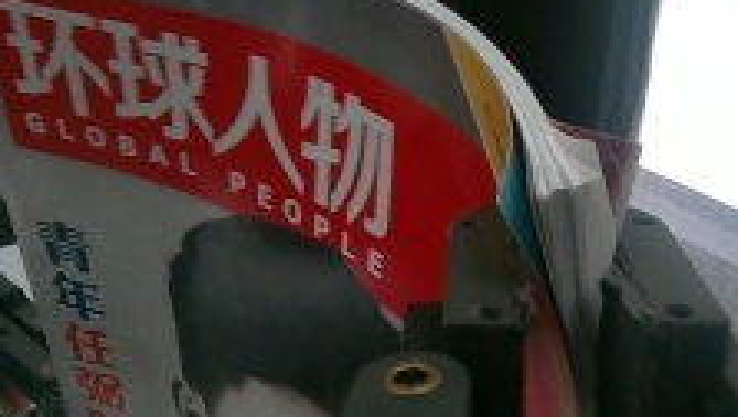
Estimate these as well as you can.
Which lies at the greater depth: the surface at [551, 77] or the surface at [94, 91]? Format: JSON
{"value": "surface at [551, 77]"}
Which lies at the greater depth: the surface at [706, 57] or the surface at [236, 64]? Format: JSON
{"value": "surface at [706, 57]"}
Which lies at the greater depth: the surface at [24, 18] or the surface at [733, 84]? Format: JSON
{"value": "surface at [733, 84]"}
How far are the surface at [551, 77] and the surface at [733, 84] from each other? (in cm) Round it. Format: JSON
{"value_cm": 49}
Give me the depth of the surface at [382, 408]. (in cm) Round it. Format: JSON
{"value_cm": 6}
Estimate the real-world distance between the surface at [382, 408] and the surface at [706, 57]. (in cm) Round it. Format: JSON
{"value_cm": 190}
